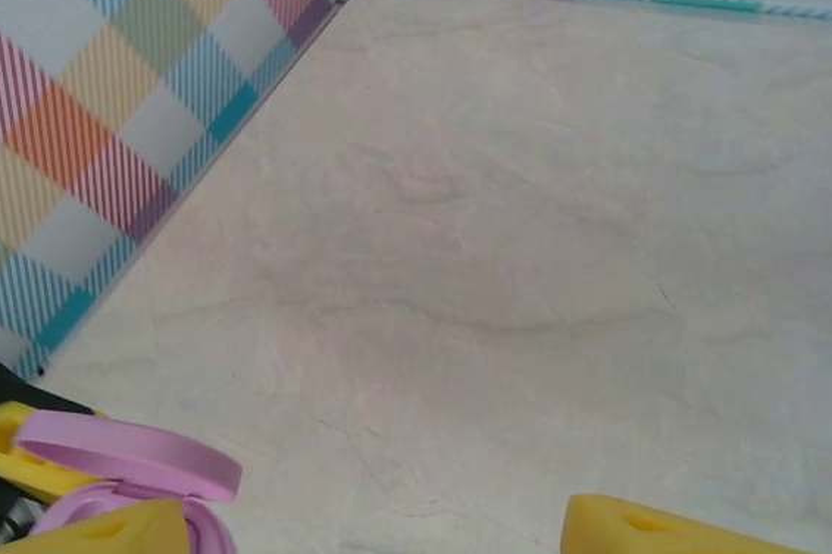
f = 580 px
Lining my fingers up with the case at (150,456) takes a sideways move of 5 centimetres to the left.
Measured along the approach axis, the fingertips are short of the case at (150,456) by 4 centimetres.
